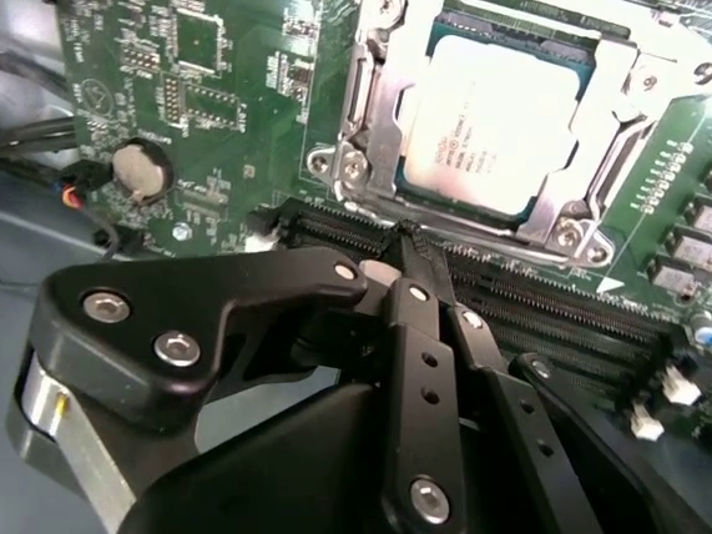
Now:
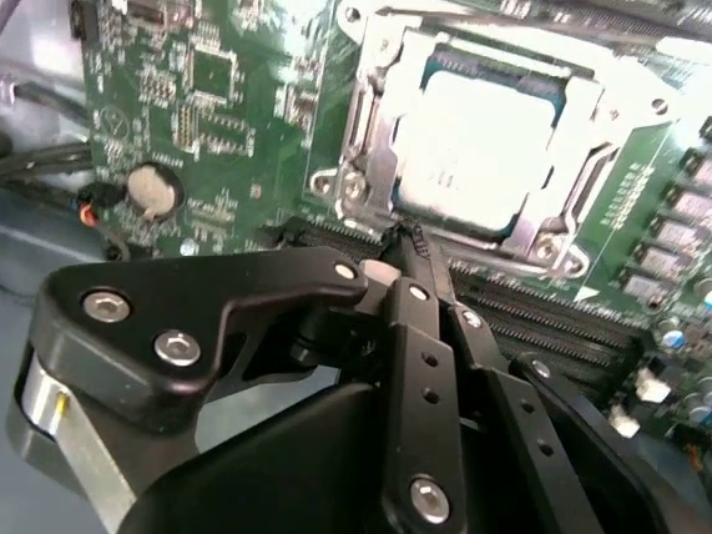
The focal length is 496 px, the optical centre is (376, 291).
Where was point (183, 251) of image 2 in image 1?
[176, 234]
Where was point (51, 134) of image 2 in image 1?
[36, 108]
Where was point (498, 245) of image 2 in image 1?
[513, 231]
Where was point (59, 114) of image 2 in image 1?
[40, 86]
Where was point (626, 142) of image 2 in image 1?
[663, 115]
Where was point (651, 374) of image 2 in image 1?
[681, 374]
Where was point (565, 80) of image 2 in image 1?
[595, 42]
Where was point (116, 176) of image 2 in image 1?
[102, 154]
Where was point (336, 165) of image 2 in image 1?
[334, 142]
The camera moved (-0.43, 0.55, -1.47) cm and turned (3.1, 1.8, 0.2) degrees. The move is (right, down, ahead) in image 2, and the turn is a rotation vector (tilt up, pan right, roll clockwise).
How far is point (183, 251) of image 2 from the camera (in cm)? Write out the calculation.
Same point in image 1: (176, 234)
Lens distortion: small
Without the rotation = (176, 234) rotated by (-3.1, -1.8, -0.2) degrees = (158, 261)
Parallax in x = 158 − 183 = -25 px
Pixels from centre = 158 − 376 = -218 px
Depth = (focal length × move right − pixels from centre × move ahead) / parallax = (496 × (-0.43) − (-218) × (-1.47)) / (-25) = (-213.28 − 320.46) / (-25) = -533.74 / (-25) = 21.3 cm
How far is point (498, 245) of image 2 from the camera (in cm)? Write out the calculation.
Same point in image 1: (513, 231)
Lens distortion: small
Without the rotation = (513, 231) rotated by (-3.1, -1.8, -0.2) degrees = (496, 258)
Parallax in y = 258 − 245 = 13 px
Pixels from centre = 258 − 291 = -33 px
Depth = (focal length × move down − pixels from centre × move ahead) / parallax = (496 × 0.55 − (-33) × (-1.47)) / 13 = (272.8 − 48.51) / 13 = 224.29 / 13 = 17.3 cm
